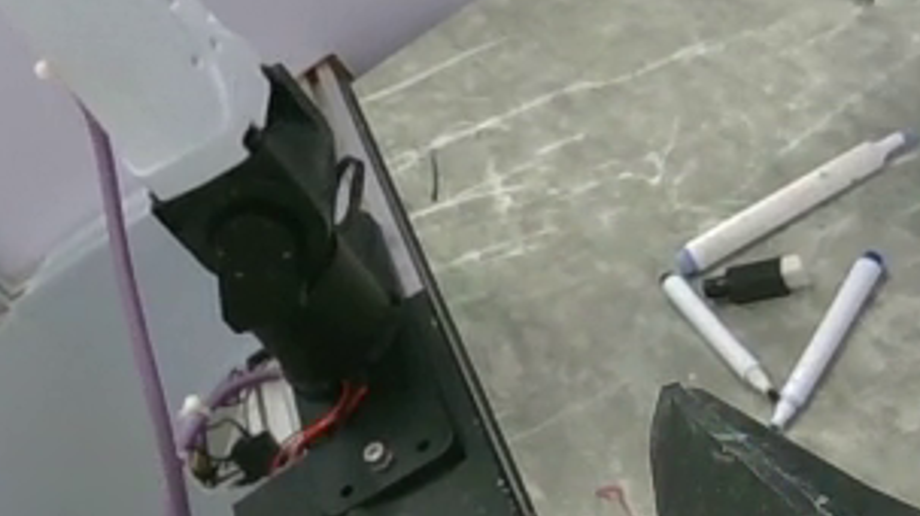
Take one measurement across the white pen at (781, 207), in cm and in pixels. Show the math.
Real span ≈ 11.1 cm
Edge pixels: (678, 267), (912, 133)
Span in the image = √((912 - 678)² + (267 - 133)²) = 270 px
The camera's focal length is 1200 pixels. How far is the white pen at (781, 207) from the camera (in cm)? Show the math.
Distance from the camera = focal length · real span / span in the image = 1200 · 11.1 / 270 = 49.3 cm
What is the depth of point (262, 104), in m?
0.501
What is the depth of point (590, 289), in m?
0.546
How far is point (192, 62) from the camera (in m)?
0.467
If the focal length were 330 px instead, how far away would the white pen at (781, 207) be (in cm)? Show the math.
Distance from the camera = focal length · real span / span in the image = 330 · 11.1 / 270 = 13.6 cm
